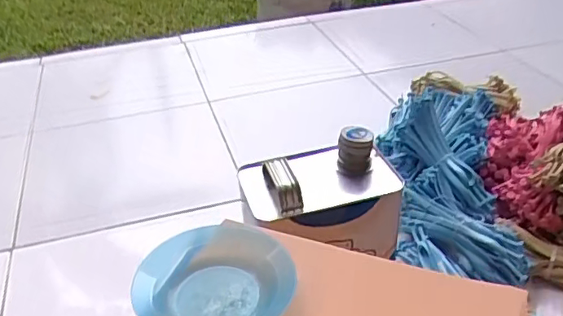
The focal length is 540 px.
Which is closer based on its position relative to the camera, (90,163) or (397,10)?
(90,163)

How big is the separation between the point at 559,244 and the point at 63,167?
3.758 feet

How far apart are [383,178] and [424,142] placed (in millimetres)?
87

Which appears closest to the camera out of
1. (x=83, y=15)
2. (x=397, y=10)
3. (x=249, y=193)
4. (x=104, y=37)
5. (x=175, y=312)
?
(x=175, y=312)

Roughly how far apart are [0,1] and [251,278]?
8.568 ft

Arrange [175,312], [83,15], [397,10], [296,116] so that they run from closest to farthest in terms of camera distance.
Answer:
[175,312] → [296,116] → [397,10] → [83,15]

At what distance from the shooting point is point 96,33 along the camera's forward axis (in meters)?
2.208

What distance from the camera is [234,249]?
0.476 metres

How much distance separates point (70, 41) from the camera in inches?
84.13

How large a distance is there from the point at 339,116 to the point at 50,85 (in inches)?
28.32

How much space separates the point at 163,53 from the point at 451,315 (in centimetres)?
119.4

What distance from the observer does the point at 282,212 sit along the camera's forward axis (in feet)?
1.809

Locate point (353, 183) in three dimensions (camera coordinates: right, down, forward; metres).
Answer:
(0.080, 0.029, 0.604)

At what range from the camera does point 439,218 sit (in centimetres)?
78.1

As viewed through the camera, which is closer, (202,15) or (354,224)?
(354,224)

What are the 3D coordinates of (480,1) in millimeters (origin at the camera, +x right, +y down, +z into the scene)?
(607, -478, 1686)

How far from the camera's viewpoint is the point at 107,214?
155.6cm

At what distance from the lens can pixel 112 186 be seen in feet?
4.871

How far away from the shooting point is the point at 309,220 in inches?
21.82

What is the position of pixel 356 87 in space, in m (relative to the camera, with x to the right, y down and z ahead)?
(0.174, -0.163, 1.268)

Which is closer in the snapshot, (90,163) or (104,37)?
(90,163)

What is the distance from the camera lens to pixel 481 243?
2.446 ft

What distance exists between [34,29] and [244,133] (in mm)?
1382
